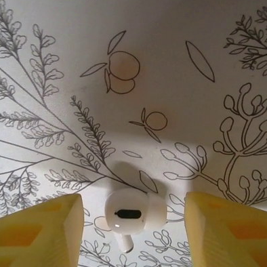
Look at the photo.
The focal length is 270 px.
Operator: How far are the gripper fingertips from the earbud seen at (x=130, y=213)?
Robot: 10 millimetres
